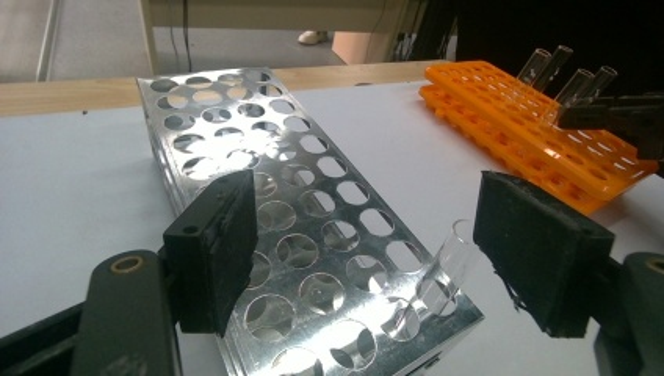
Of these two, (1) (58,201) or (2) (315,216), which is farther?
(1) (58,201)

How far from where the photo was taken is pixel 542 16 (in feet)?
3.526

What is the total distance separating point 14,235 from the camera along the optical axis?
21.5cm

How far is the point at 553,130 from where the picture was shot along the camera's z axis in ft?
1.176

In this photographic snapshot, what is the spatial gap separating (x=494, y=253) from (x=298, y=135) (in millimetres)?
155

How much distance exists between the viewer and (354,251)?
163 millimetres

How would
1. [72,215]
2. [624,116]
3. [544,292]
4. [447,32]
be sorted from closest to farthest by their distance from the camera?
1. [544,292]
2. [72,215]
3. [624,116]
4. [447,32]

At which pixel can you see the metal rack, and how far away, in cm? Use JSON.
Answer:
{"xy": [259, 157], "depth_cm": 19.9}

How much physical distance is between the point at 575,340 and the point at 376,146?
0.760 feet

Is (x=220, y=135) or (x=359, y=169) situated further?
(x=359, y=169)

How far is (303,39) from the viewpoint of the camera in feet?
7.888

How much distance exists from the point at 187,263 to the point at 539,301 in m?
0.077

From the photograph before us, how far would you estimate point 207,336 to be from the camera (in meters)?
0.191

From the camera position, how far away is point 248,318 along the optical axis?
0.130 m

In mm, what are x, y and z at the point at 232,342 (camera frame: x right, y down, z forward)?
(-36, 56, 123)

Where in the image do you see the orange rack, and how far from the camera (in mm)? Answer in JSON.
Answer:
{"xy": [517, 124], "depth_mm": 353}

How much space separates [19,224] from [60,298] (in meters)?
0.070

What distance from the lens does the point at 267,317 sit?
132 millimetres

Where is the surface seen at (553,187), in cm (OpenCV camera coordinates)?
(21.8, -0.1, 33.1)
